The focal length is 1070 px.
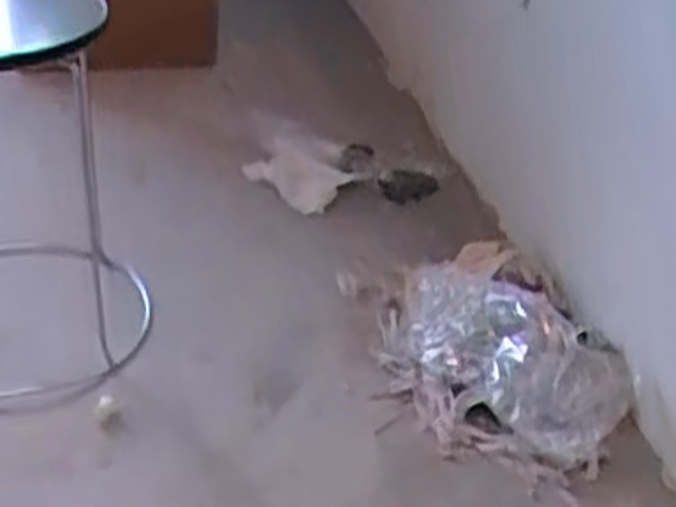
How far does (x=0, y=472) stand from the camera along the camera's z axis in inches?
44.57

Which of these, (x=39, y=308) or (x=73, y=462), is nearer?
(x=73, y=462)

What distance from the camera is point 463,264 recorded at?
4.793ft

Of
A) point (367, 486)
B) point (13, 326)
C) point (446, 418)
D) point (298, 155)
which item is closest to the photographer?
point (367, 486)

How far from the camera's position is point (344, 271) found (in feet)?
5.02

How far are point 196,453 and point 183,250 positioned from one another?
0.49 m

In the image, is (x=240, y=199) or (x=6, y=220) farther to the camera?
(x=240, y=199)

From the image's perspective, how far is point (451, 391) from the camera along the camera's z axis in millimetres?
1300

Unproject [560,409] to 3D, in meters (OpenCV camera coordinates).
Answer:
(0.265, 0.185, 1.268)

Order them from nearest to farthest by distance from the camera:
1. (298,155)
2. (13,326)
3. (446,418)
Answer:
(446,418) < (13,326) < (298,155)

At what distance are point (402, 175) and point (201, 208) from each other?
1.008 ft

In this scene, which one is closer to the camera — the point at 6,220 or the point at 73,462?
the point at 73,462

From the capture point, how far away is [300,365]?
1.38 meters

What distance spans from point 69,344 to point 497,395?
22.75 inches

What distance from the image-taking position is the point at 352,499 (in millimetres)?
1128

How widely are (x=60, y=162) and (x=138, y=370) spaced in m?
0.30

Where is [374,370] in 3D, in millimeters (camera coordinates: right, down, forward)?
(45, 146, 1334)

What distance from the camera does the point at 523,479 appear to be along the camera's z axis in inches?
47.22

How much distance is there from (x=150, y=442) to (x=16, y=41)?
0.48m

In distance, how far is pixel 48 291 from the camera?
4.651 feet

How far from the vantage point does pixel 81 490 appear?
1072mm

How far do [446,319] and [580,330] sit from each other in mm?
168

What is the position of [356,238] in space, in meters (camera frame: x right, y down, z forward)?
(0.028, -0.023, 1.625)
